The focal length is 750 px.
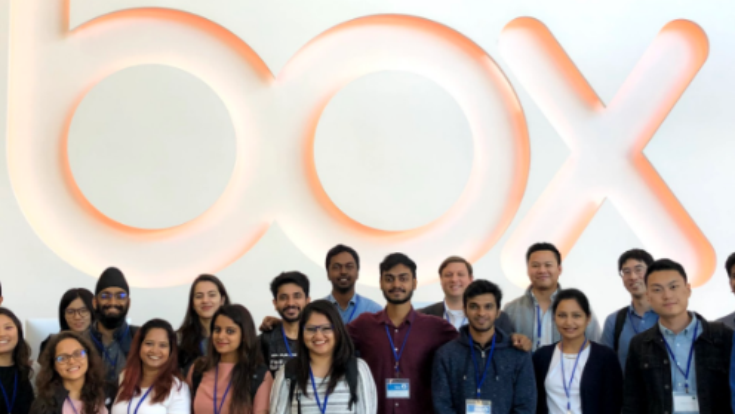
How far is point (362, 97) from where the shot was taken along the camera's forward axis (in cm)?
480

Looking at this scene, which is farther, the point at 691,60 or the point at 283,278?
the point at 691,60

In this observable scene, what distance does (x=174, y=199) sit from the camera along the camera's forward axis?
15.2 feet

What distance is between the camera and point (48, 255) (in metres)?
4.51

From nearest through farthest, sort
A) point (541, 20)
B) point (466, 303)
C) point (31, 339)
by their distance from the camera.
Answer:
1. point (466, 303)
2. point (31, 339)
3. point (541, 20)

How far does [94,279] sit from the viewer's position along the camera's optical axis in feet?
15.0

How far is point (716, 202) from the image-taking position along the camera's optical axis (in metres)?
5.05

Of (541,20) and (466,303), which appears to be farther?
(541,20)

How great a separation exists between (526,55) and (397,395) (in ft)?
9.24

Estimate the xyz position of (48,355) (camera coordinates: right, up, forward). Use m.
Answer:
(-1.28, -0.59, 2.94)

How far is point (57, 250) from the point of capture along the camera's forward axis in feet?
15.2

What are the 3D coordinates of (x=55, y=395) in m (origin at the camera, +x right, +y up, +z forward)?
(-1.23, -0.74, 2.89)

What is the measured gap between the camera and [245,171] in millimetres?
4768

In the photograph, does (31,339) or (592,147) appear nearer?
(31,339)

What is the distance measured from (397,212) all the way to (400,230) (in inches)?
4.5

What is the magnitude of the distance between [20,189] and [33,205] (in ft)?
0.43

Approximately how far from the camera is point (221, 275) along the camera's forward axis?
4672mm

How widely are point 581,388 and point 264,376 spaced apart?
1.28 metres

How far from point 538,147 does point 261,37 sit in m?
1.93

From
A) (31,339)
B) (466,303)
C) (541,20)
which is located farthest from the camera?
(541,20)

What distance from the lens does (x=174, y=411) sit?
2928 millimetres

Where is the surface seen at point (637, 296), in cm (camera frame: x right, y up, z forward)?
(130, -43, 371)

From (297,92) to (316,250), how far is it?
1.02 metres
